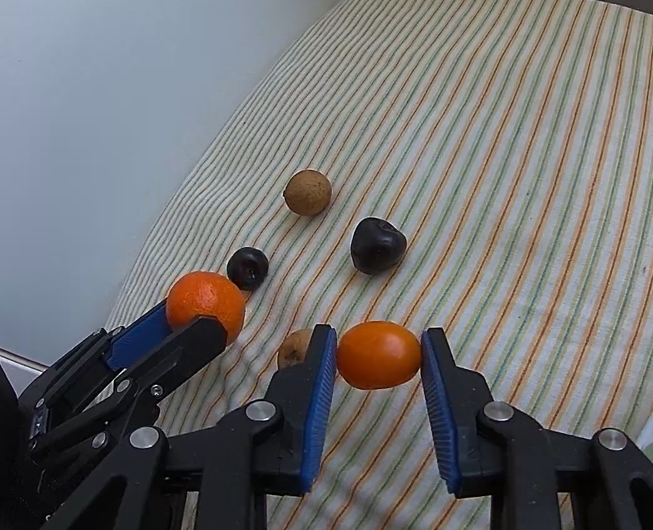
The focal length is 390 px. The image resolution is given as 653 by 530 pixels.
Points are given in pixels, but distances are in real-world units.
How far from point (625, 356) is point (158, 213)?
336 millimetres

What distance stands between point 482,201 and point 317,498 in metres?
0.147

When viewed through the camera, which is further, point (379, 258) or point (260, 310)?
point (260, 310)

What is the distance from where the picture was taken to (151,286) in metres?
0.264

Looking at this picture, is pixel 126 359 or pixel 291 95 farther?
pixel 291 95

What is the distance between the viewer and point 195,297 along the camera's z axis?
0.163 metres

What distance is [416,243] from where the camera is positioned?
170mm

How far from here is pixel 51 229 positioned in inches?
9.76

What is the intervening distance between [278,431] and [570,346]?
10.6 centimetres

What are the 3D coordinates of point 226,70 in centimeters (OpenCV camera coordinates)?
(-9.2, -16.8, 30.2)

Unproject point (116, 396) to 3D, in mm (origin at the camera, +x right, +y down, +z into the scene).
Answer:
(-75, 46, 117)

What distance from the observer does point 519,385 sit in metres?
0.121

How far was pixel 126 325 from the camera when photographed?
26.7 centimetres

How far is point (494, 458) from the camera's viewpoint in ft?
0.209

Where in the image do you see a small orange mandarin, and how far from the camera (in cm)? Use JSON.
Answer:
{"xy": [379, 354], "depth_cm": 11.4}

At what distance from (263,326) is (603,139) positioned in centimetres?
19.0

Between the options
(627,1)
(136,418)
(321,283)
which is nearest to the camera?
(136,418)

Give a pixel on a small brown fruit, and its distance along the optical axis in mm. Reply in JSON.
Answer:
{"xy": [293, 348], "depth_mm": 158}

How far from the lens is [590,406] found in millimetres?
104
